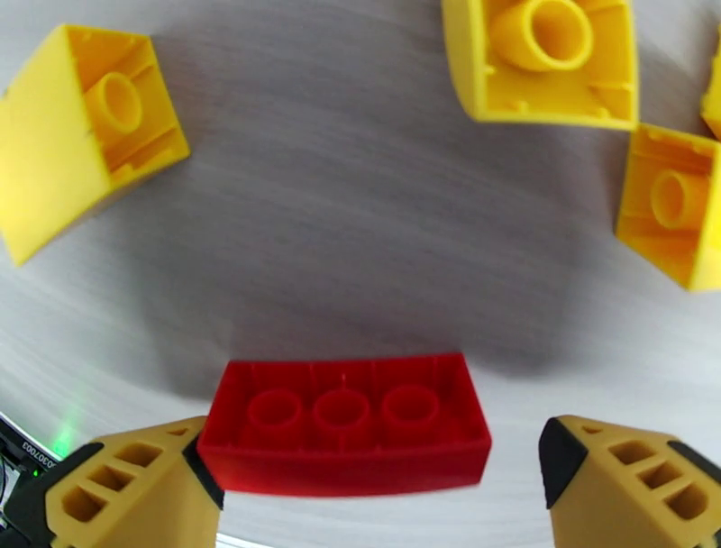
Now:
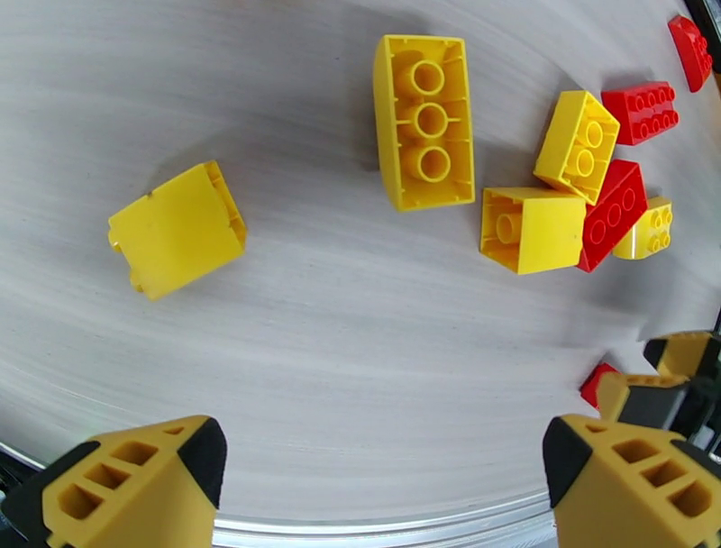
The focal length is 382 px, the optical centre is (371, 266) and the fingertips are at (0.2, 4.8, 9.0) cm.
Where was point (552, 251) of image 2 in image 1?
out of view
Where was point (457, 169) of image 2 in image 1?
[600, 60]
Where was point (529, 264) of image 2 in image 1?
[713, 274]
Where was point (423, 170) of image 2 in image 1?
[535, 39]
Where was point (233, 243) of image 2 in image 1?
[90, 165]
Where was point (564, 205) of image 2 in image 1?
out of view
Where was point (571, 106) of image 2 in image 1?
out of view
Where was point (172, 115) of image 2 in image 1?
out of view
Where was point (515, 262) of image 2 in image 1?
[686, 266]
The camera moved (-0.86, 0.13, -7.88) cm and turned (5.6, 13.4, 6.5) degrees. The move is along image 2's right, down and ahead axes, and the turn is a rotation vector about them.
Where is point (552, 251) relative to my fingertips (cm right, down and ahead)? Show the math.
Same point in image 1: out of view, so can't triangulate
Depth ≈ 15.1 cm
Right of the camera ≈ 7.8 cm
Down from the camera ≈ -0.6 cm
From the fingertips = (right, down, depth) − fingertips = (7.8, -0.6, 15.1) − (0.2, 4.8, 9.0) = (7.6, -5.4, 6.1) cm
Would closing now pinch that exact spot? no
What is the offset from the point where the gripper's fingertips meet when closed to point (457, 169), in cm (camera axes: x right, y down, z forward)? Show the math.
Same point in image 1: (600, 60)
Lens distortion: too large to triangulate
Depth ≈ 13.9 cm
Right of the camera ≈ 3.3 cm
Down from the camera ≈ -3.7 cm
From the fingertips = (right, down, depth) − fingertips = (3.3, -3.7, 13.9) − (0.2, 4.8, 9.0) = (3.1, -8.5, 4.9) cm
Would closing now pinch that exact spot? no
